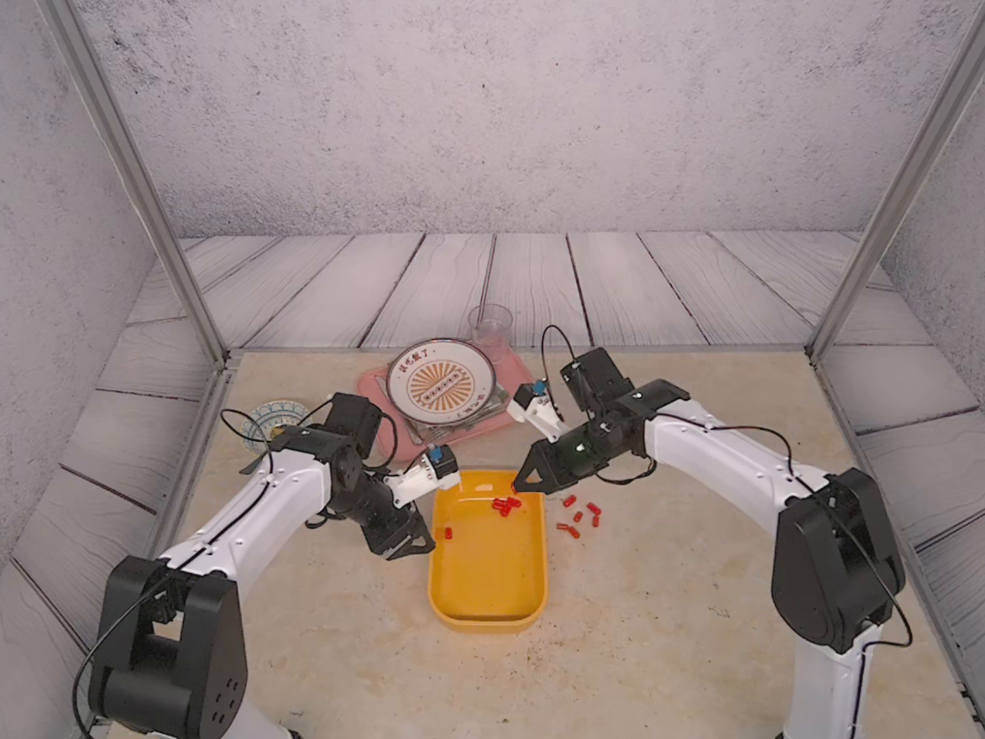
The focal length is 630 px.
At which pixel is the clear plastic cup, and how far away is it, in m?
(490, 324), 1.221 m
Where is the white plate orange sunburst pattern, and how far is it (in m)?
(442, 381), 1.163 m
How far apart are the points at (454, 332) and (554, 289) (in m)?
0.215
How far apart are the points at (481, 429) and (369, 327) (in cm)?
31.8
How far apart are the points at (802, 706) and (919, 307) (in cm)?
68.5
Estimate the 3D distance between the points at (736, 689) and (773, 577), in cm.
37.0
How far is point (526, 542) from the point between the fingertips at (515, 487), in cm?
12.4
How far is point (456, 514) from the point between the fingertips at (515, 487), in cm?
16.0
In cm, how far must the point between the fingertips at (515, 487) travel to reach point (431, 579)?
17.0
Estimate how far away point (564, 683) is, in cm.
84.1
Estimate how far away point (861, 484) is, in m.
0.533
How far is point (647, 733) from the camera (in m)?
0.802
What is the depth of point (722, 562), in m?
0.954
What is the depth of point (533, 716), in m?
0.817
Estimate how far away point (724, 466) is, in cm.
58.7
